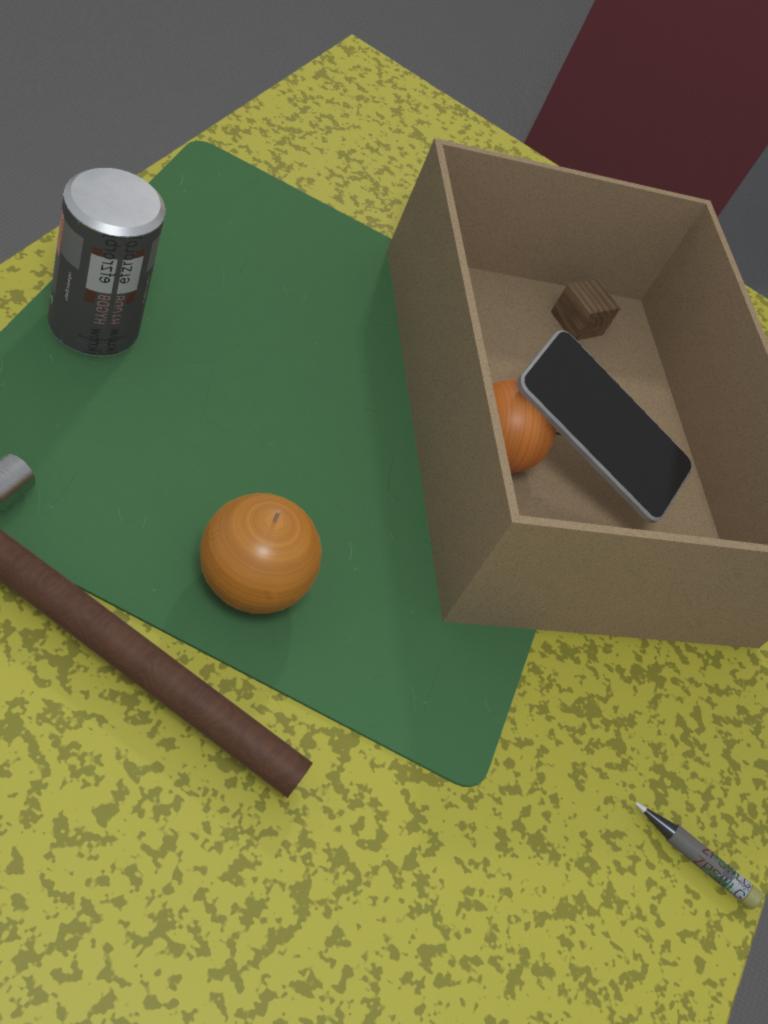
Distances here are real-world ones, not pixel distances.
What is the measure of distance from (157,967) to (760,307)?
0.867 metres

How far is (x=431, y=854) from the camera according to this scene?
0.681 m

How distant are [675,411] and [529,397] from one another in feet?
0.739

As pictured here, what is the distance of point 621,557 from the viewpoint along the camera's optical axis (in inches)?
29.05

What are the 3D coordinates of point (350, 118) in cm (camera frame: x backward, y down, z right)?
(-110.9, -38.5, -3.3)

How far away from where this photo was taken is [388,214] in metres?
1.038

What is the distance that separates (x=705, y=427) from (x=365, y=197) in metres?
0.371

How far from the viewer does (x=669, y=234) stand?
1013 mm

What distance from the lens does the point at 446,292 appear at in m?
0.847

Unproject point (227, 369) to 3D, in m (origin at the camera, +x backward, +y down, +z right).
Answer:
(-0.857, -0.108, -0.118)

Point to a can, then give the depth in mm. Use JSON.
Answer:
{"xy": [104, 260], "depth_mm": 747}

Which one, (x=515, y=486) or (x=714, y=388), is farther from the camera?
(x=714, y=388)

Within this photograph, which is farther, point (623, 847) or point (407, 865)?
point (623, 847)

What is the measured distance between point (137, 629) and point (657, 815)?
1.165ft

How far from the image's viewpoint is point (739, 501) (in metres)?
0.897

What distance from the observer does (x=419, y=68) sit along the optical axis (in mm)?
2705

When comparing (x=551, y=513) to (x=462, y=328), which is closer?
(x=462, y=328)

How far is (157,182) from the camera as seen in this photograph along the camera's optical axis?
957 millimetres

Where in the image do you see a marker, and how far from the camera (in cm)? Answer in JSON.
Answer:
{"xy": [706, 860], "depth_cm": 72.6}
